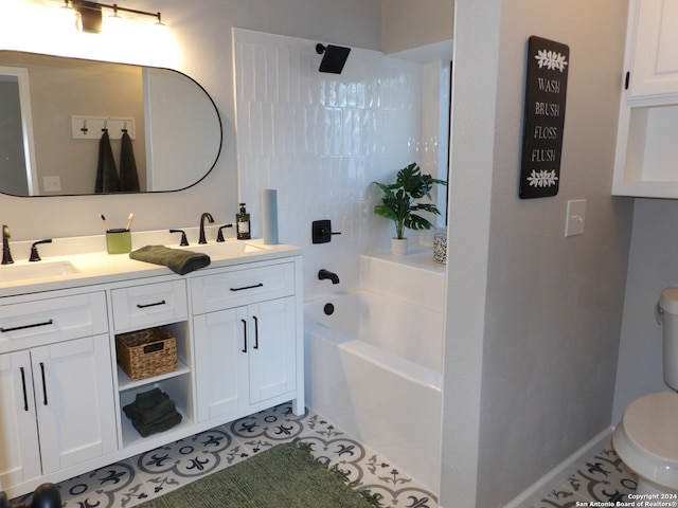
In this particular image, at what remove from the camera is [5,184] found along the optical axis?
2.16m

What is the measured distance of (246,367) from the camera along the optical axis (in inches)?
96.3

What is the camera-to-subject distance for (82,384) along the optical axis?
1.98 meters

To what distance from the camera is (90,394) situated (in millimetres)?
2006

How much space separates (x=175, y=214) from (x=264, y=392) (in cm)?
101

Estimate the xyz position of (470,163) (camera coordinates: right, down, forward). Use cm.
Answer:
(42, -29, 163)

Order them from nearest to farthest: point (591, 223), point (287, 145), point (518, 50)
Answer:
point (518, 50)
point (591, 223)
point (287, 145)

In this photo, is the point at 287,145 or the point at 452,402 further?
the point at 287,145

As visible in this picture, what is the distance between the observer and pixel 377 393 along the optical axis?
2.31 meters

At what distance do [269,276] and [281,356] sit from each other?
16.5 inches

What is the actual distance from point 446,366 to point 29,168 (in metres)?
1.92

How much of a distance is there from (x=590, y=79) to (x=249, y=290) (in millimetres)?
1647

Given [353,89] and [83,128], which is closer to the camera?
[83,128]

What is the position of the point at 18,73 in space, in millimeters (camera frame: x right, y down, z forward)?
(-1340, -755, 2143)

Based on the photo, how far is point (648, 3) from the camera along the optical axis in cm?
193

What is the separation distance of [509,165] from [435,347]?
1.60 meters

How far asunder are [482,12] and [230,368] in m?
1.79

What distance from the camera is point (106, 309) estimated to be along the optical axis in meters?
1.99

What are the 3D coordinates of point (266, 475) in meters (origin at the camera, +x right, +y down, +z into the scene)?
(-0.31, 0.95, 2.20)

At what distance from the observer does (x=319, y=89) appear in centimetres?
306

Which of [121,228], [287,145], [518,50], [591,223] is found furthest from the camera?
[287,145]

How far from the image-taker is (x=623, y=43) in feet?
6.53

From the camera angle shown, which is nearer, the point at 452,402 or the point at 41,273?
the point at 452,402
